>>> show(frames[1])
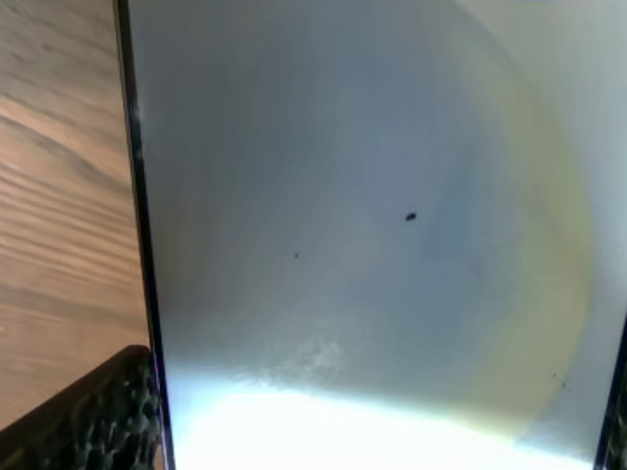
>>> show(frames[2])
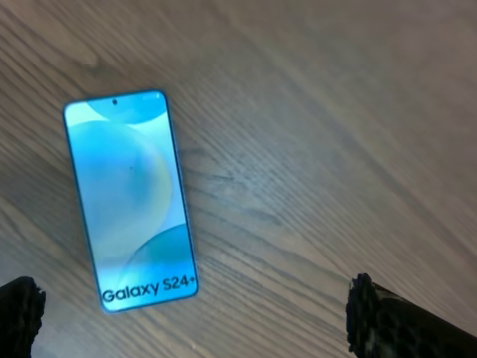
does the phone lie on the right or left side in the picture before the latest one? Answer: right
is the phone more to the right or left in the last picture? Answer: left
